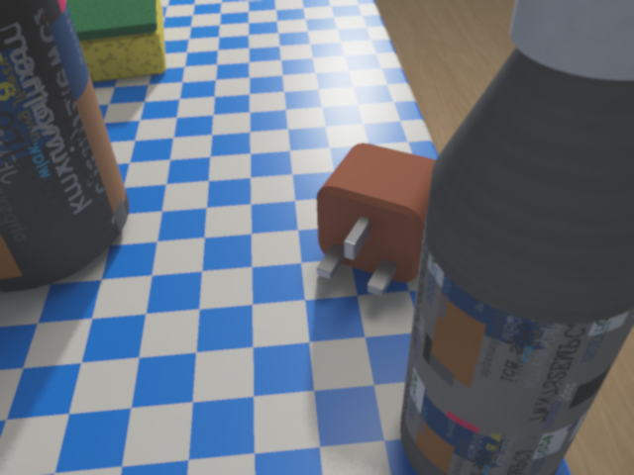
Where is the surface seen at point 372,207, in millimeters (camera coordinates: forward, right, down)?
(225, 21, -11)

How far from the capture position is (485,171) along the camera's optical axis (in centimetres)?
11.2

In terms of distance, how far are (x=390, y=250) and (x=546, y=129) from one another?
136 mm

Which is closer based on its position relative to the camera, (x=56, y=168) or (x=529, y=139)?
(x=529, y=139)

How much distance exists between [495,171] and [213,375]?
0.468 feet

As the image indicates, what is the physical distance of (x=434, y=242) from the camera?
130 millimetres

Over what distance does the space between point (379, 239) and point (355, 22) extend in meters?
0.261

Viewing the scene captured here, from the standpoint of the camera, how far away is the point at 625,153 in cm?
10.1

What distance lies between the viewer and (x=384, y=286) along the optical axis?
23.0cm

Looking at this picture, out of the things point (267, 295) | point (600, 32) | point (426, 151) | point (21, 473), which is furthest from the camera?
point (426, 151)

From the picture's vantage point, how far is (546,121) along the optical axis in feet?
0.335

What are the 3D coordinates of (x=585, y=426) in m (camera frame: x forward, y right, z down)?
(1.152, 0.521, 0.365)

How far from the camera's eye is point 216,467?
191 millimetres

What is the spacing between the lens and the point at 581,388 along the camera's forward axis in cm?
13.7

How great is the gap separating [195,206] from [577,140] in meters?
0.214

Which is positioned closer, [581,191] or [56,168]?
[581,191]

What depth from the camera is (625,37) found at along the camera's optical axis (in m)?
0.089
